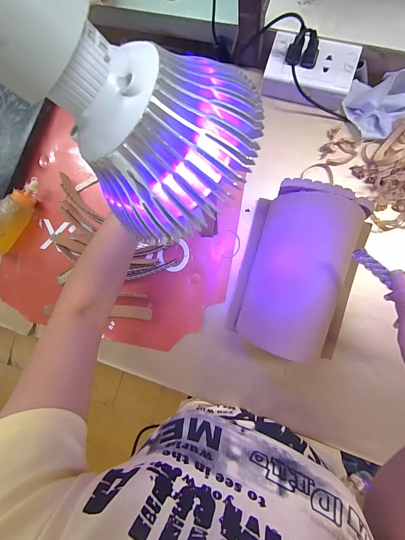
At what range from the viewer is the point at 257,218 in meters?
0.388

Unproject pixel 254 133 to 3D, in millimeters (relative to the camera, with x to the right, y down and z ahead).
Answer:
(21, -55, 101)

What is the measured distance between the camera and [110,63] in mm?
83

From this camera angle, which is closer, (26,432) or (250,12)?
(26,432)

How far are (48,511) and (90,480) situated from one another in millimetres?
33

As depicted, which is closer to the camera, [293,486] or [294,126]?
[293,486]

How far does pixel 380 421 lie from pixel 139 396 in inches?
42.18

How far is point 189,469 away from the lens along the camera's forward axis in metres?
0.210

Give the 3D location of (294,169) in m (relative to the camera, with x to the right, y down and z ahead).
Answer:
(0.143, -0.156, 0.394)

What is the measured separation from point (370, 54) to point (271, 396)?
524 mm

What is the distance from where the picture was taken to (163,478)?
0.196 metres

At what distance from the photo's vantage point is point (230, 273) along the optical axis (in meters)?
0.404

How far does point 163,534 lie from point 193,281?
0.287 meters

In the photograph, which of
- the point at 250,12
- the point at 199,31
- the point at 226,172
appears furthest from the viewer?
the point at 199,31

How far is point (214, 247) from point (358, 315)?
235 mm

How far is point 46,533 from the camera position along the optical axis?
0.482 ft

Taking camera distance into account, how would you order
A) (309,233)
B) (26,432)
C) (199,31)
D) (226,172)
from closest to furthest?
1. (226,172)
2. (26,432)
3. (309,233)
4. (199,31)

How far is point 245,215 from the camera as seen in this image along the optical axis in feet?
1.319

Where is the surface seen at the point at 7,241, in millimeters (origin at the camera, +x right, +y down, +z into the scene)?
(-341, -49, 443)

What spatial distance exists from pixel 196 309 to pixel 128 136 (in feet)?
1.103

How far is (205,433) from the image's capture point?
24.4cm

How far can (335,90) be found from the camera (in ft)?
1.159

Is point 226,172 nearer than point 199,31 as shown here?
Yes
